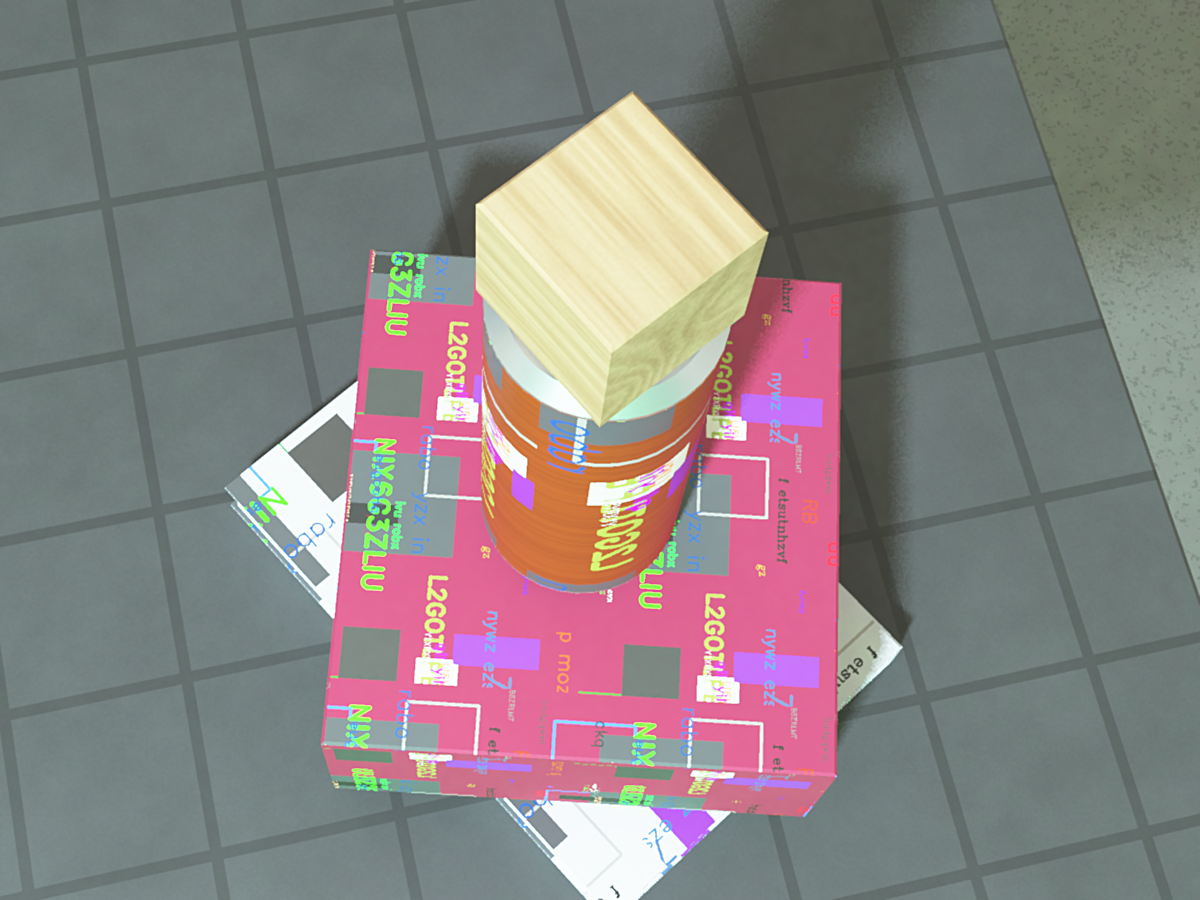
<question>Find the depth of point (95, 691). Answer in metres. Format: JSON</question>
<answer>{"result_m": 0.61}</answer>
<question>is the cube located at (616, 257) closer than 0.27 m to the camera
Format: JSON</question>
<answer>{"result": false}</answer>
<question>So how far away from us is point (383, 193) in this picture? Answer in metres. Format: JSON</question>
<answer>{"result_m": 0.67}</answer>
